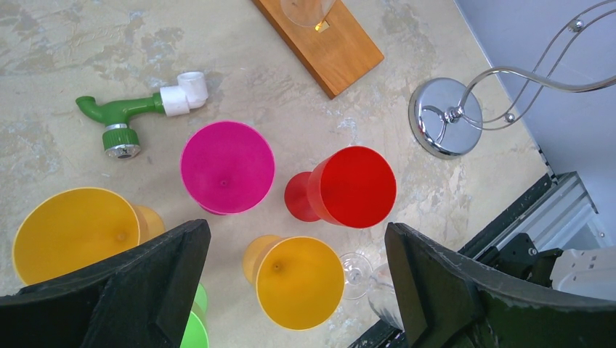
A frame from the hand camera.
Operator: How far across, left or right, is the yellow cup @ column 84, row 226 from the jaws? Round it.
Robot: Left: 21 centimetres.
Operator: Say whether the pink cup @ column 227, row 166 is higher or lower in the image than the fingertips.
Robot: Higher.
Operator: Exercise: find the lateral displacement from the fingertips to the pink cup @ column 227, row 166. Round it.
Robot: Left: 9 centimetres.
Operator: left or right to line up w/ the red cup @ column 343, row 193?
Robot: Right.
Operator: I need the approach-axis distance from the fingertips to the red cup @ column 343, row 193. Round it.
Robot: Around 16 centimetres.
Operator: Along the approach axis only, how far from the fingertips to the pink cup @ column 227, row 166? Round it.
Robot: Around 17 centimetres.
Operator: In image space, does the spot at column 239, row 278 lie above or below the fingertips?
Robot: Below.
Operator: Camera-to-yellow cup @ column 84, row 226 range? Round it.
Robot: Around 29 centimetres.
